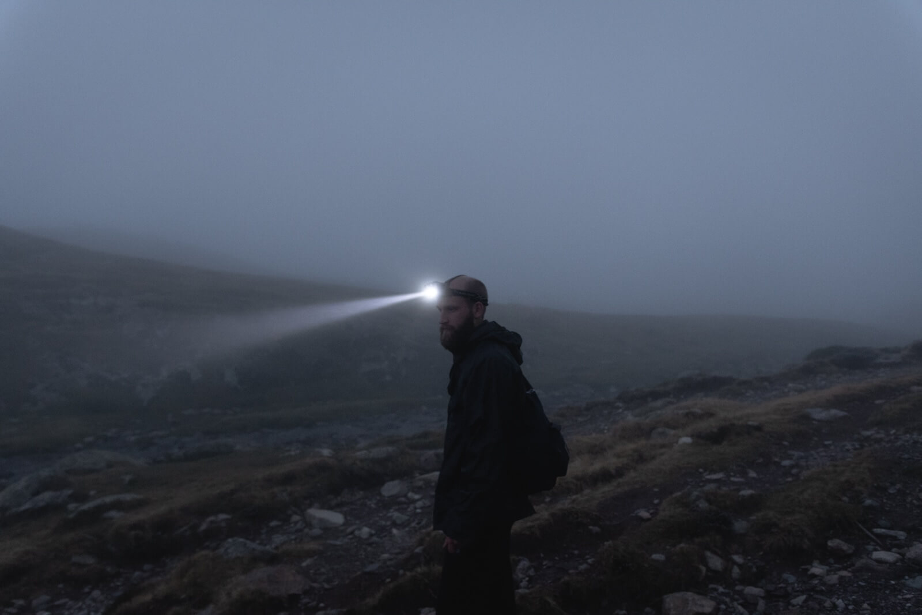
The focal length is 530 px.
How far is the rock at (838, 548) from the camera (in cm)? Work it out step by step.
Edges: (826, 542), (854, 551)
Actual size ≈ 39.0 cm
Size in pixels = sqrt((854 - 826)^2 + (551 - 542)^2) = 29 px
Distance = focal length * actual size / size in pixels = 530 * 39.0 / 29 = 712.8 cm
